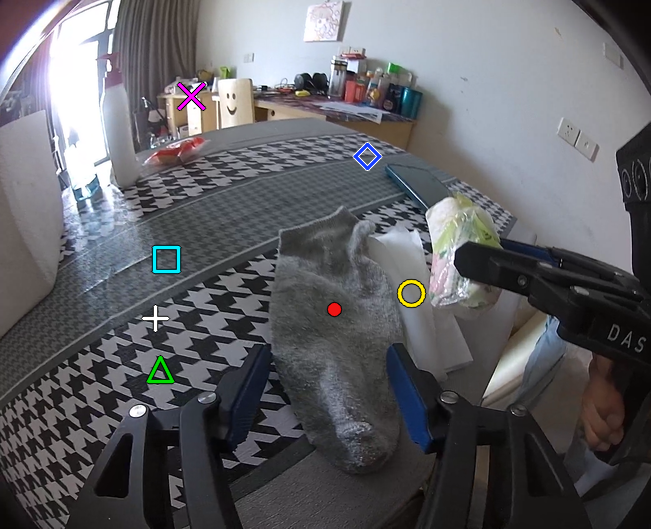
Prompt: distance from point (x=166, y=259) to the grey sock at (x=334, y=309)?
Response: About 5.4 inches

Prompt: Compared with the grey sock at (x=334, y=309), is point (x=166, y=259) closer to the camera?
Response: Nope

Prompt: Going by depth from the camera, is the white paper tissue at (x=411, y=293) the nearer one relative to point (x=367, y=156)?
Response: Yep

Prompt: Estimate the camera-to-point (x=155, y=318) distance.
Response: About 5.2 inches

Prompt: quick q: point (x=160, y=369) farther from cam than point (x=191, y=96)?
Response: Nope

